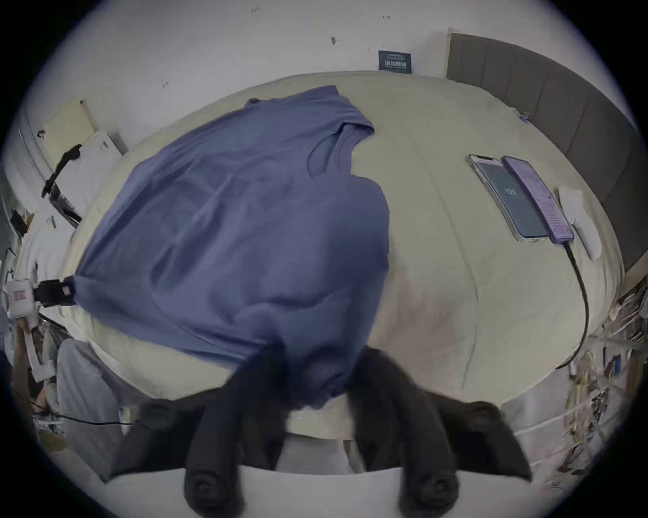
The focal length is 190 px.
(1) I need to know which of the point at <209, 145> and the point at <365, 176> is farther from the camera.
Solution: point at <209, 145>
